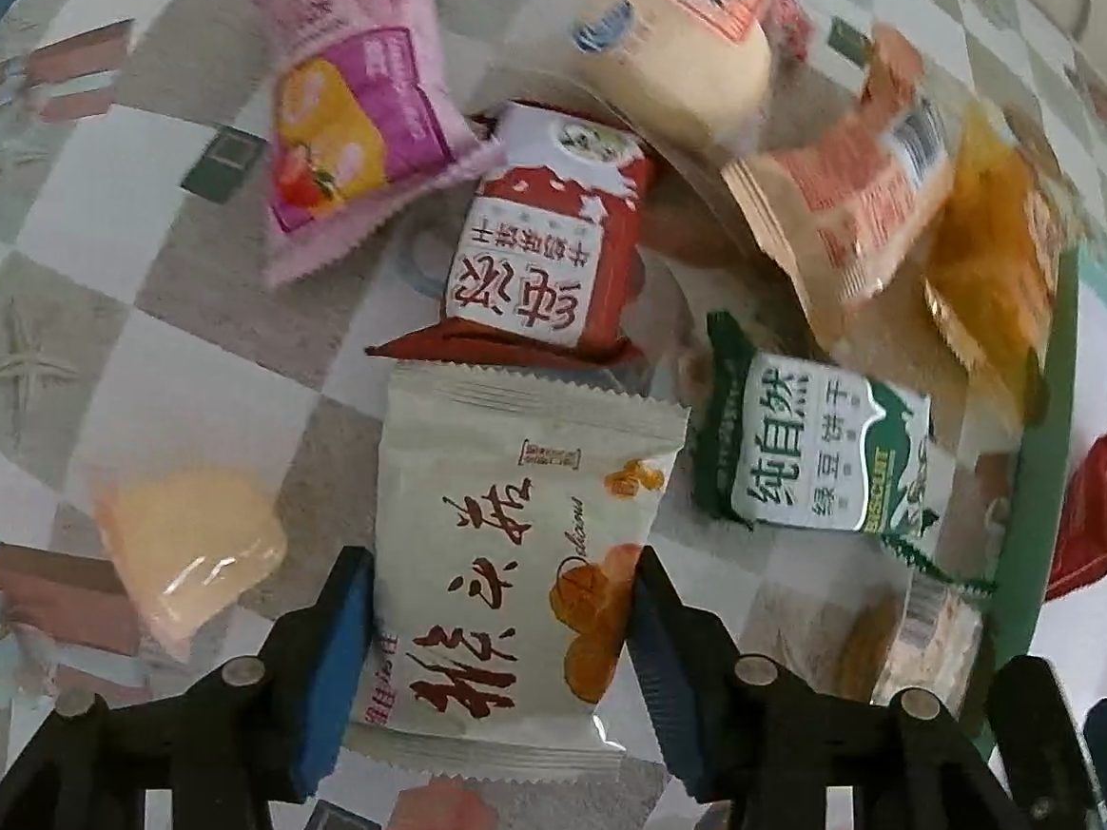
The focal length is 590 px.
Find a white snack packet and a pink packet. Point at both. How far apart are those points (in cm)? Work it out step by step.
White snack packet: pixel (505, 567), depth ≈ 10.6 cm
Pink packet: pixel (353, 120), depth ≈ 11.7 cm
Difference in the image plane ≈ 10.0 cm
Depth difference = 11.7 - 10.6 = 1.1 cm
Distance = sqrt(difference in the image plane^2 + depth difference^2) = sqrt(10.0^2 + 1.1^2) = 10.1 cm
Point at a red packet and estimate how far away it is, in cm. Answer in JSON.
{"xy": [543, 243], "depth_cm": 12.7}
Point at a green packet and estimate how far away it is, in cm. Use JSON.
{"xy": [809, 462], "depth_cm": 12.6}
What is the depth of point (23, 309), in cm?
14.2
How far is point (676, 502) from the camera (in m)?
0.148
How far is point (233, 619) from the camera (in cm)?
13.7
